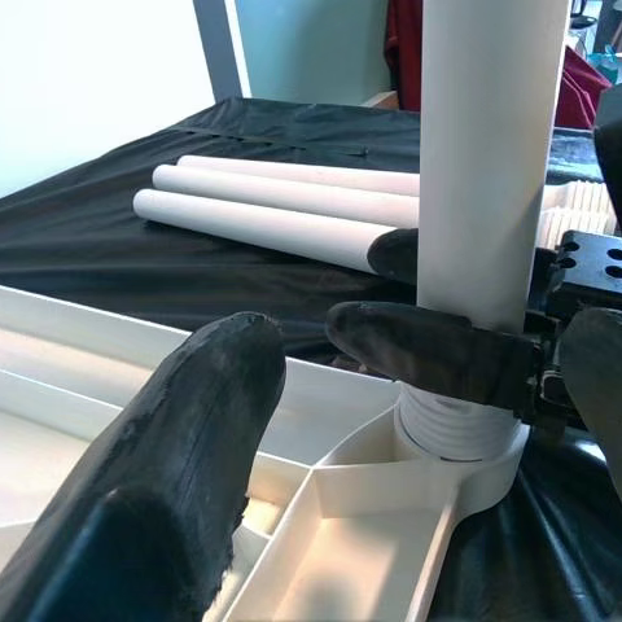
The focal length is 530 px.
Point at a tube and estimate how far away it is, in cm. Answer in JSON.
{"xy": [333, 240], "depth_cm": 33.6}
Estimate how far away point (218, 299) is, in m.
0.334
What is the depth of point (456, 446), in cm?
18.3
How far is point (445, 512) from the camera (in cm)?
18.2
